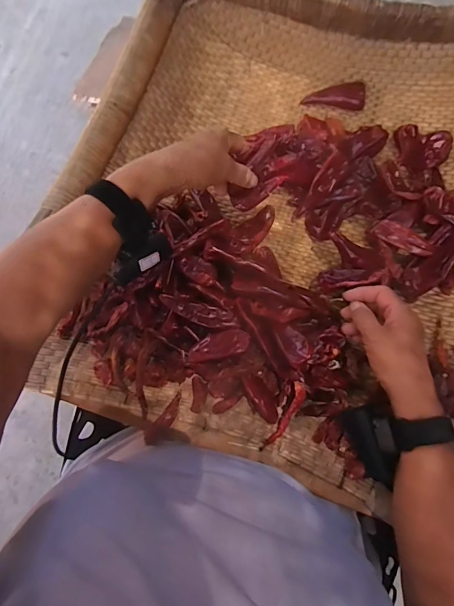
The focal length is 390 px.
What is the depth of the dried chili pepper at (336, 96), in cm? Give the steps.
Endpoints: (300, 101), (365, 100)
Real size ≈ 9.7 cm
Apparent size = √((365 − 300)² + (101 − 100)²) = 65 px
Depth = focal length × real size ÷ apparent size = 390 × 9.7 ÷ 65 = 58.2 cm
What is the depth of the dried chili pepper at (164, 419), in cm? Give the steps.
Endpoints: (181, 396), (144, 440)
Real size ≈ 6.1 cm
Apparent size = √((181 − 144)² + (440 − 396)²) = 57 px
Depth = focal length × real size ÷ apparent size = 390 × 6.1 ÷ 57 = 41.7 cm
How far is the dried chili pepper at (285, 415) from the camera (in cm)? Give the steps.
Endpoints: (298, 381), (261, 451)
Real size ≈ 8.5 cm
Apparent size = √((298 − 261)² + (451 − 381)²) = 79 px
Depth = focal length × real size ÷ apparent size = 390 × 8.5 ÷ 79 = 42.0 cm
